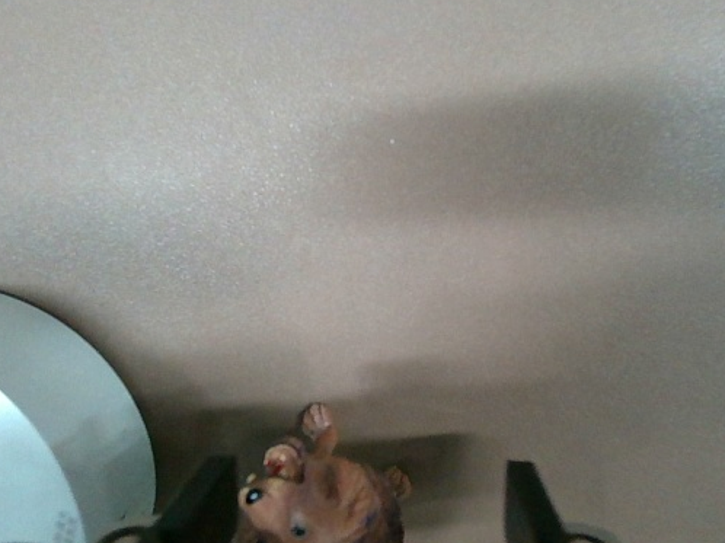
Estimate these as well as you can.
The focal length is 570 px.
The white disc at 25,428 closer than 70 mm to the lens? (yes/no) No.
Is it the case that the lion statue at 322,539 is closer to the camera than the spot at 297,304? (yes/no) Yes.
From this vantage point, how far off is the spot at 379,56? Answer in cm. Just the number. 14.7
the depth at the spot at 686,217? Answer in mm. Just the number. 143
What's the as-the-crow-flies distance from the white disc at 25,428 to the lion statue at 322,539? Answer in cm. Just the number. 8.3
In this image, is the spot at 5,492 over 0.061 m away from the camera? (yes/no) Yes.
